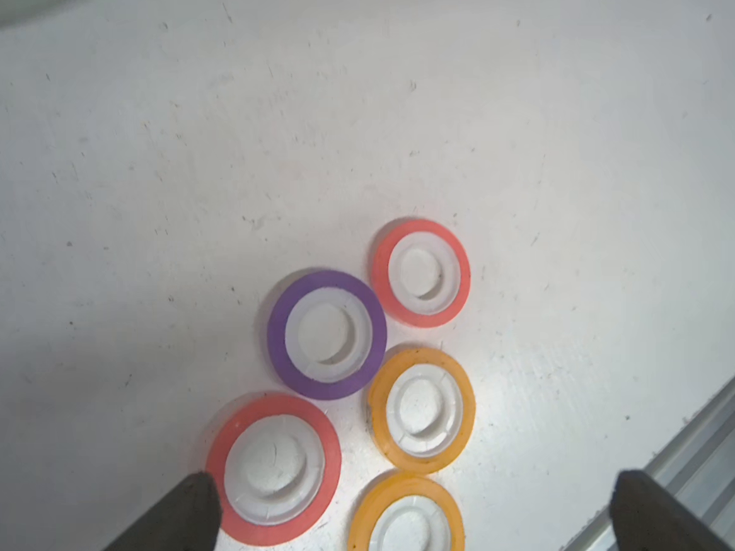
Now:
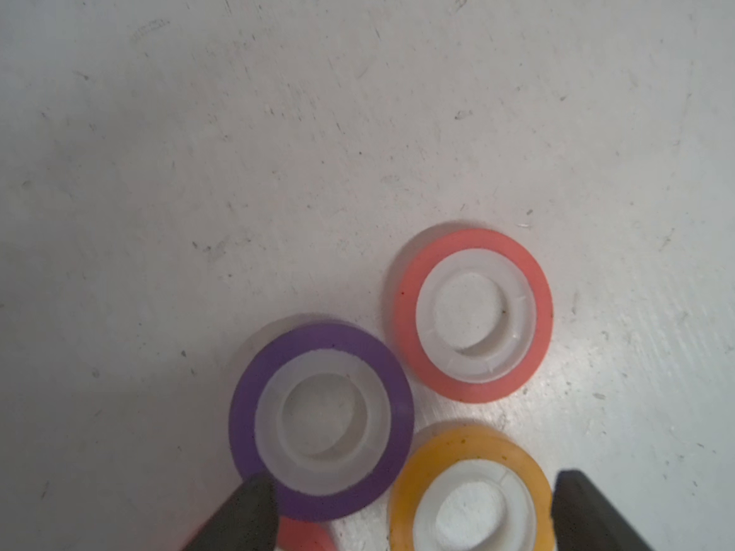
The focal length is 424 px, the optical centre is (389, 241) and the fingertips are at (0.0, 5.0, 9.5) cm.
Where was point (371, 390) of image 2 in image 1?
[360, 318]
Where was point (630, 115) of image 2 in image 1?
[511, 163]
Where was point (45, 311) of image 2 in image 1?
[138, 254]
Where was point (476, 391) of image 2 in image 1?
[425, 321]
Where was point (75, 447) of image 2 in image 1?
[154, 348]
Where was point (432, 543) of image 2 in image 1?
[398, 421]
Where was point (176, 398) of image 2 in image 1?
[228, 317]
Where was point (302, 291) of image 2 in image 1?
[313, 253]
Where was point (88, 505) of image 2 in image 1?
[161, 389]
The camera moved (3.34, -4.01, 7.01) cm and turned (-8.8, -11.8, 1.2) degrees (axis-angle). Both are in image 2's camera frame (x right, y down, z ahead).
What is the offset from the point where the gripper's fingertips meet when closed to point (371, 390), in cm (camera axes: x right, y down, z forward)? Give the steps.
In image 1: (360, 318)
Lens distortion: small
Corrected for the turn = (360, 318) rotated by (8.8, 11.8, -1.2) degrees = (449, 252)
Parallax in y = 252 − 390 = -138 px
Pixels from centre = 252 − 241 = 11 px
Depth = (focal length × move down − pixels from centre × move ahead) / parallax = (424 × (-4.01) − 11 × 7.01) / (-138) = (-1700.24 − 77.11) / (-138) = -1777.35 / (-138) = 12.9 cm
Right of the camera ≈ -0.6 cm
Down from the camera ≈ 4.3 cm
From the fingertips = (right, down, depth) − fingertips = (-0.6, 4.3, 12.9) − (0.0, 5.0, 9.5) = (-0.6, -0.7, 3.4) cm
Would the fingertips close on that exact spot? no
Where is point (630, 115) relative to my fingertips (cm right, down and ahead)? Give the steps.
In image 1: (511, 163)
Lens distortion: small
Corrected for the turn = (511, 163) rotated by (8.8, 11.8, -1.2) degrees = (619, 79)
Parallax in y = 79 − 115 = -36 px
Pixels from centre = 79 − 241 = -162 px
Depth = (focal length × move down − pixels from centre × move ahead) / parallax = (424 × (-4.01) − (-162) × 7.01) / (-36) = (-1700.24 − (-1135.62)) / (-36) = -564.62 / (-36) = 15.7 cm
Right of the camera ≈ 8.9 cm
Down from the camera ≈ -4.4 cm
From the fingertips = (right, down, depth) − fingertips = (8.9, -4.4, 15.7) − (0.0, 5.0, 9.5) = (8.9, -9.4, 6.2) cm
Would the fingertips close on that exact spot? no
